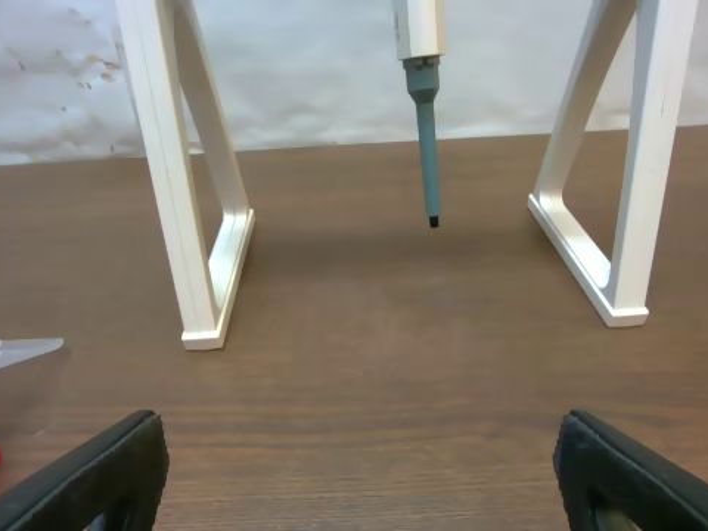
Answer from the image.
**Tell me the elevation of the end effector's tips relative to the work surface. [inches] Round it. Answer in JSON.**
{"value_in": 6}

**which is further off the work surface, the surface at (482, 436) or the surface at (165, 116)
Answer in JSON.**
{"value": "surface at (165, 116)"}

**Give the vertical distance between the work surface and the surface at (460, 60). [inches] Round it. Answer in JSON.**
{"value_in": 3}

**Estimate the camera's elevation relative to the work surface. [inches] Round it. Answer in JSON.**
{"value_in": 9}

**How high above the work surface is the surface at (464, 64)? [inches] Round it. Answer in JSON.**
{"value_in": 3}

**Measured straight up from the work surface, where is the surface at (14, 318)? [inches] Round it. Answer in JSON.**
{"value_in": 0}

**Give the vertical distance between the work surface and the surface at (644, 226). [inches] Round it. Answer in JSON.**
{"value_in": 3}

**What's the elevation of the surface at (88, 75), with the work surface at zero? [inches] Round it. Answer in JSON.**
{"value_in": 4}

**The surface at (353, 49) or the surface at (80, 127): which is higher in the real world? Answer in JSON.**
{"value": "surface at (353, 49)"}

